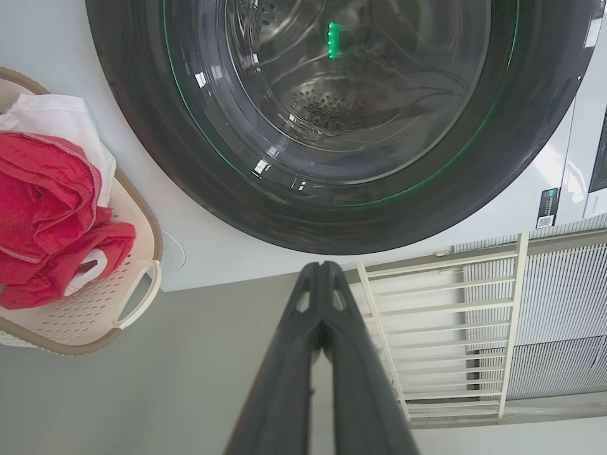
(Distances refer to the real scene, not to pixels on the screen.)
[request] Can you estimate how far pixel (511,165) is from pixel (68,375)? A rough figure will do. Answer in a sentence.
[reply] The straight-line distance between pixel (68,375) and pixel (511,165) is 25 inches.
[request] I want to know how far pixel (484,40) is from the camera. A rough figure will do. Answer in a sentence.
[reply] The depth of pixel (484,40) is 12 inches.
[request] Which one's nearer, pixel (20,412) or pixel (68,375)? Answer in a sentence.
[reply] Of pixel (20,412) and pixel (68,375), the lower depth value goes to pixel (20,412).
